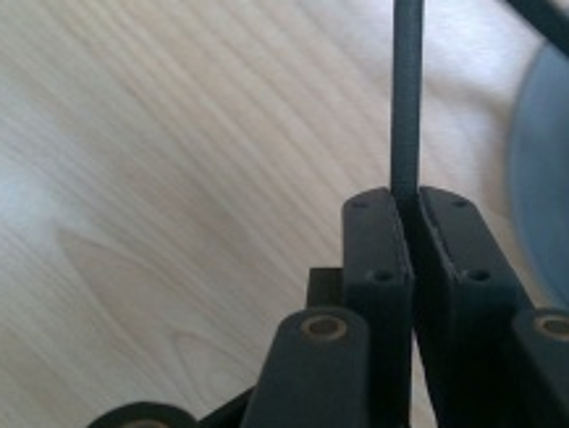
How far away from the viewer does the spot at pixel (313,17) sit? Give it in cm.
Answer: Roughly 20.1 cm.
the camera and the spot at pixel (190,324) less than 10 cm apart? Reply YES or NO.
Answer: NO.
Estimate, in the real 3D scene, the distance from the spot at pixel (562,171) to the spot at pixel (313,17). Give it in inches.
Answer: Roughly 4.2 in.
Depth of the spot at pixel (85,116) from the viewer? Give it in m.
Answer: Roughly 0.213 m.
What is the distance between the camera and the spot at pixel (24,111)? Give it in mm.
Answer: Roughly 215 mm.
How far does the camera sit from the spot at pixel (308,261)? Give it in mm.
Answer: Roughly 213 mm.
